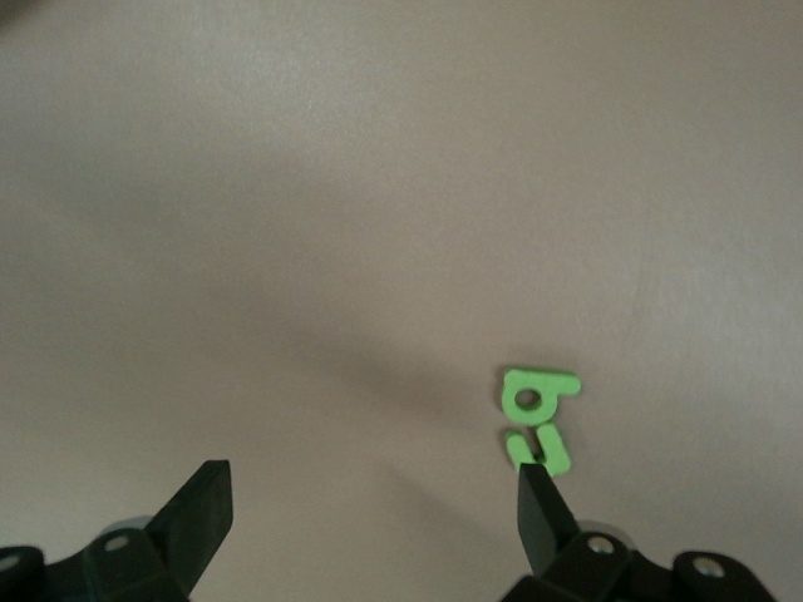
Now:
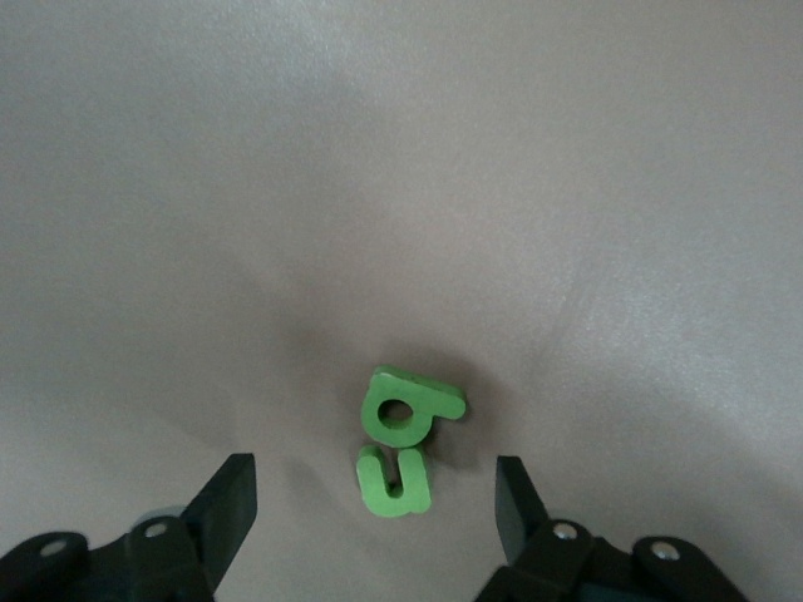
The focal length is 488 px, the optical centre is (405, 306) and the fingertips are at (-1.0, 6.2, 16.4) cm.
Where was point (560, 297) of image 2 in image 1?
[632, 286]
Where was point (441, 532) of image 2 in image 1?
[583, 486]
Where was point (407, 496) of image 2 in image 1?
[550, 461]
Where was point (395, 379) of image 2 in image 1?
[522, 373]
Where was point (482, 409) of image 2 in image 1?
[593, 383]
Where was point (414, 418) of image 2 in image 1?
[543, 400]
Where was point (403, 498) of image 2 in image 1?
[548, 463]
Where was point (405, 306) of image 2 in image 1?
[517, 318]
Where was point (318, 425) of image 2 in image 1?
[470, 421]
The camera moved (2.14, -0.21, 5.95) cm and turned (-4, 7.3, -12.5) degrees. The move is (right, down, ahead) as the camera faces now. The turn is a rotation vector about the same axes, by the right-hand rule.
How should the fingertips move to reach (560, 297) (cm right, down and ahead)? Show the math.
Same point in image 1: (632, 286)
Lens distortion: small
With the camera's turn undone = (632, 286) rotated by (4, -7.3, 12.5) degrees = (564, 295)
Shift in x = 564 - 560 = 4 px, too small to triangulate
Depth: about 15.9 cm
Right of the camera = (x - centre x) * depth / focal length = (560 - 405) * 15.9 / 488 = 5.1 cm
Down from the camera = (y - centre y) * depth / focal length = (297 - 306) * 15.9 / 488 = -0.3 cm
Offset = (right, down, depth) - fingertips = (5.1, -0.3, 15.9) - (-1.0, 6.2, 16.4) = (6.1, -6.5, -0.5) cm
Between the fingers? no
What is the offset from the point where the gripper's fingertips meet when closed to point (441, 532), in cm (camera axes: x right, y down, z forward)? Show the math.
Same point in image 1: (583, 486)
Lens distortion: small
With the camera's turn undone = (583, 486) rotated by (4, -7.3, 12.5) degrees = (476, 469)
Shift in y = 469 - 532 = -63 px
Pixels from centre = 469 - 306 = 163 px
Depth = (focal length * move down - pixels from centre * move ahead) / shift = (488 * (-0.21) - 163 * 5.95) / (-63) = (-102.48 - 969.85) / (-63) = -1072.33 / (-63) = 17.0 cm
Right of the camera = (x - centre x) * depth / focal length = (441 - 405) * 17.0 / 488 = 1.3 cm
Down from the camera = (y - centre y) * depth / focal length = (532 - 306) * 17.0 / 488 = 7.9 cm
Offset = (right, down, depth) - fingertips = (1.3, 7.9, 17.0) - (-1.0, 6.2, 16.4) = (2.3, 1.7, 0.6) cm
Between the fingers? no
